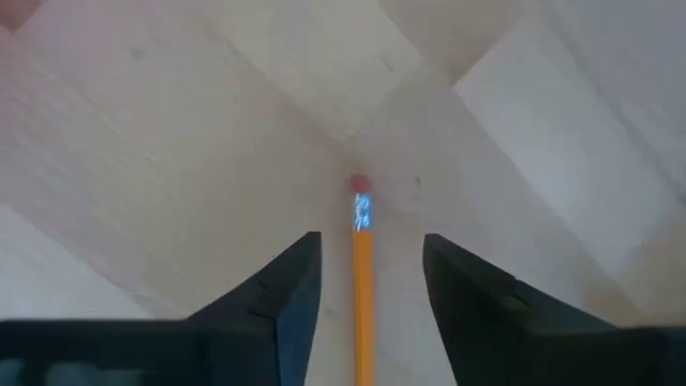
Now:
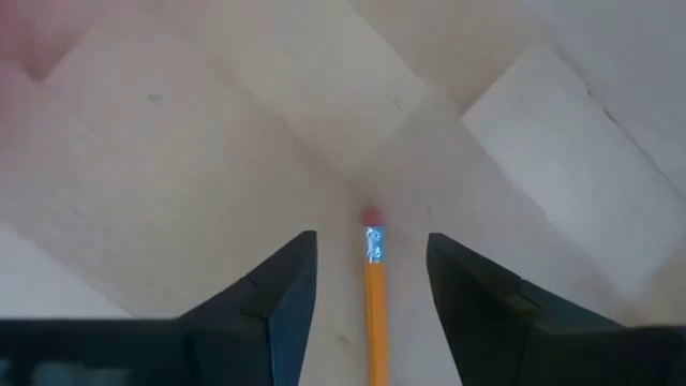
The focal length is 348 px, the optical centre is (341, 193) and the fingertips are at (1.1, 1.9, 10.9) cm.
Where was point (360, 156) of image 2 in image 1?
[350, 121]
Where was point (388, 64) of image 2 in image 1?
[381, 29]
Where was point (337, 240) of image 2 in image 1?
[325, 206]
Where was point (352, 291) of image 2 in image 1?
[339, 260]
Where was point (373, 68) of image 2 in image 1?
[366, 31]
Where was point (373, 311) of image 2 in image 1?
[360, 280]
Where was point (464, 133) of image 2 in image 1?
[456, 103]
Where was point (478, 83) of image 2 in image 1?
[471, 52]
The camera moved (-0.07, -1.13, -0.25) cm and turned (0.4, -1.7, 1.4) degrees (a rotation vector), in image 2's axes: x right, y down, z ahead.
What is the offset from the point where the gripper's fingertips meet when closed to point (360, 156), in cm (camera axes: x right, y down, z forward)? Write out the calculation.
Same point in image 1: (350, 121)
Lens distortion: small
With the camera's turn undone = (350, 121) rotated by (-0.4, 1.7, -1.4) degrees = (359, 123)
Disparity in y = 123 - 156 = -33 px
Pixels from centre = 123 - 193 = -70 px
Depth = (focal length × move down - pixels from centre × move ahead) / disparity = (348 × (-1.13) - (-70) × (-0.25)) / (-33) = (-393.24 - 17.5) / (-33) = -410.74 / (-33) = 12.4 cm
Right of the camera = (x - centre x) × depth / focal length = (360 - 341) × 12.4 / 348 = 0.7 cm
Down from the camera = (y - centre y) × depth / focal length = (156 - 193) × 12.4 / 348 = -1.3 cm
Offset = (right, down, depth) - fingertips = (0.7, -1.3, 12.4) - (1.1, 1.9, 10.9) = (-0.4, -3.2, 1.5) cm
Between the fingers? no
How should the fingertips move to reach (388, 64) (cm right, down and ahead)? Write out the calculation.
Same point in image 1: (381, 29)
Lens distortion: small
With the camera's turn undone = (381, 29) rotated by (-0.4, 1.7, -1.4) degrees = (387, 30)
Disparity in y = 30 - 64 = -34 px
Pixels from centre = 30 - 193 = -163 px
Depth = (focal length × move down - pixels from centre × move ahead) / disparity = (348 × (-1.13) - (-163) × (-0.25)) / (-34) = (-393.24 - 40.75) / (-34) = -433.99 / (-34) = 12.8 cm
Right of the camera = (x - centre x) × depth / focal length = (388 - 341) × 12.8 / 348 = 1.7 cm
Down from the camera = (y - centre y) × depth / focal length = (64 - 193) × 12.8 / 348 = -4.7 cm
Offset = (right, down, depth) - fingertips = (1.7, -4.7, 12.8) - (1.1, 1.9, 10.9) = (0.6, -6.6, 1.9) cm
Between the fingers? no
